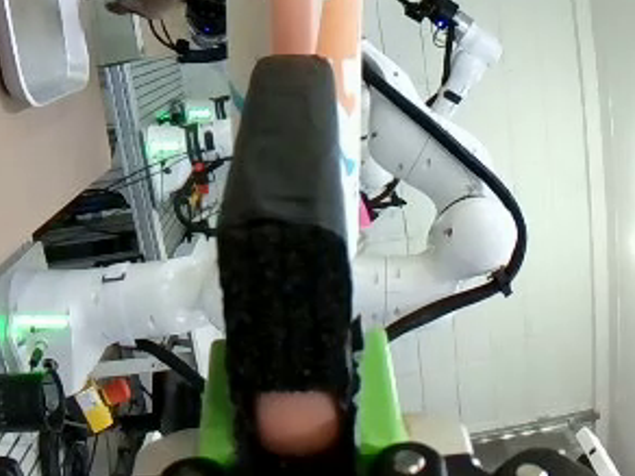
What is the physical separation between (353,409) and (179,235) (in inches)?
96.08

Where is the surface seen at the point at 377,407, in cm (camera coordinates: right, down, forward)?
(1.0, 2.8, 12.6)

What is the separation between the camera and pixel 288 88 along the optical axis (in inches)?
5.04

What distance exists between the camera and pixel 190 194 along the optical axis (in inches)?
95.91

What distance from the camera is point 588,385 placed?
15.826ft

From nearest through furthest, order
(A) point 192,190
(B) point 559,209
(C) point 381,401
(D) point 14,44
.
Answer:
(C) point 381,401
(D) point 14,44
(A) point 192,190
(B) point 559,209

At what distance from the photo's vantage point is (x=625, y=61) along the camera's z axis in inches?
142.97

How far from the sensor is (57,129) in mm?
974

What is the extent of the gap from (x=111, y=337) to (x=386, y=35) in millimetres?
3297

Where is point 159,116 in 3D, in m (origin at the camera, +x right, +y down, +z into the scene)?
(-0.514, -0.394, 2.499)

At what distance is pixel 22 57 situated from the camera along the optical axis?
0.857 metres

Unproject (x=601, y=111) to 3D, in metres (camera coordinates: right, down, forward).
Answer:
(1.561, -0.673, 4.077)

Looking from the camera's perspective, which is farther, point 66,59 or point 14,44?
point 66,59

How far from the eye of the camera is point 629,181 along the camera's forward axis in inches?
151.79

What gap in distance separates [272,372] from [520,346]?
4828mm

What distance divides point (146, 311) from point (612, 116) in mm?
3452

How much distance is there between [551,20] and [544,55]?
0.197 metres

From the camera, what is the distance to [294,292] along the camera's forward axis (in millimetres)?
105

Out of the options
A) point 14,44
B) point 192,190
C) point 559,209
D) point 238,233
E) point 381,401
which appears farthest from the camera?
point 559,209

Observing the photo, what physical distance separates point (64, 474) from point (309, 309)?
111.6cm

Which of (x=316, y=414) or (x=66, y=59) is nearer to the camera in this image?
(x=316, y=414)

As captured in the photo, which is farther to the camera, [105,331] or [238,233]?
[105,331]

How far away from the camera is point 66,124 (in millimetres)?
1001
